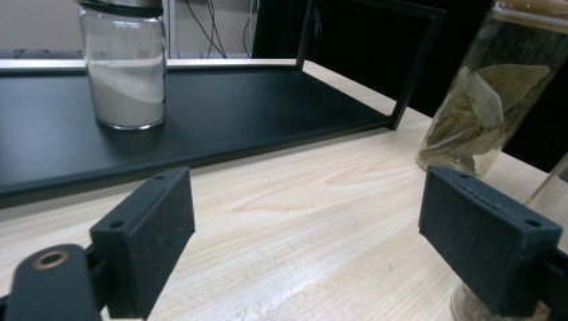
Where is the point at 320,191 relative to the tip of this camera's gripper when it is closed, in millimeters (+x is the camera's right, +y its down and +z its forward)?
(20, 17, 117)

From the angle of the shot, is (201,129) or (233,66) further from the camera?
(233,66)

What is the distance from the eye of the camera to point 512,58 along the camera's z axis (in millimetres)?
221

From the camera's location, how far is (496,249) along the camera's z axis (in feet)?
0.23

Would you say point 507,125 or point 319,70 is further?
point 319,70

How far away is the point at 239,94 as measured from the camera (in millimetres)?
350

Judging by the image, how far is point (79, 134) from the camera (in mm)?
222

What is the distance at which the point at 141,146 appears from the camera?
0.23 m

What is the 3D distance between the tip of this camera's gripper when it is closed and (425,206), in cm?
4.2

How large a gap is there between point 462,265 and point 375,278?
0.319 ft

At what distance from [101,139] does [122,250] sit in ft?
0.64

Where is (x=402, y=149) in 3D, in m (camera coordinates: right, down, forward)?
(0.133, -0.013, 0.324)

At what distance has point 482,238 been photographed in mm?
73

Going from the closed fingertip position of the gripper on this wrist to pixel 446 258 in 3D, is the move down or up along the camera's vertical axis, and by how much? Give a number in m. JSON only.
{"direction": "down", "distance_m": 0.023}

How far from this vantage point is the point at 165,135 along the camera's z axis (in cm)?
24.3

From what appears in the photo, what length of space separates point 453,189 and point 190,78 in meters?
0.34

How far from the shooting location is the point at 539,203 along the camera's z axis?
0.13 metres

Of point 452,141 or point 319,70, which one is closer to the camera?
point 452,141

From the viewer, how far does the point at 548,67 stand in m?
0.22

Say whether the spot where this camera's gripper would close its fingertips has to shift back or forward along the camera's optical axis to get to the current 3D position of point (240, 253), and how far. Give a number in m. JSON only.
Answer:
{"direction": "forward", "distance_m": 0.054}

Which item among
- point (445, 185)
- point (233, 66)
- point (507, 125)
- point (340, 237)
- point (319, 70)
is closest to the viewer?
point (445, 185)

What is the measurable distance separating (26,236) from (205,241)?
0.09 meters

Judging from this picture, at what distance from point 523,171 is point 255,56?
130.7 centimetres

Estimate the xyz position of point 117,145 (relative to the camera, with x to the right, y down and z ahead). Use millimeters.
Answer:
(-127, -12, 220)

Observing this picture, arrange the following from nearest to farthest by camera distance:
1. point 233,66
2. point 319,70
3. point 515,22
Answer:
point 515,22
point 233,66
point 319,70

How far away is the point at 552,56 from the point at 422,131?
0.17 metres

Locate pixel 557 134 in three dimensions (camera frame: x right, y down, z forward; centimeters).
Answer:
(50.3, -4.8, 52.9)
